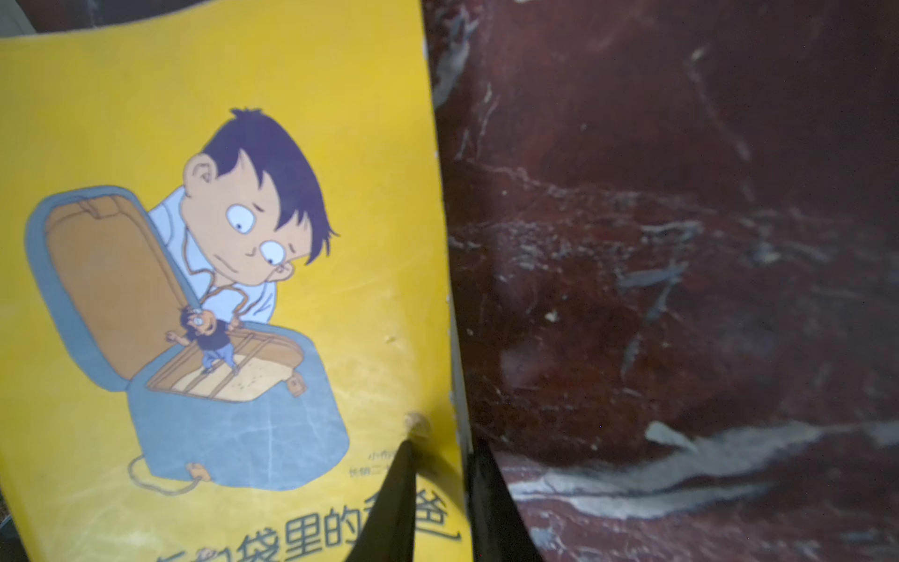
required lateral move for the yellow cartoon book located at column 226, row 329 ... Left
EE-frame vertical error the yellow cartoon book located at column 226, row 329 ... Up: 2.8 cm
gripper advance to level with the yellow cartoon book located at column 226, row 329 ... 2.1 cm
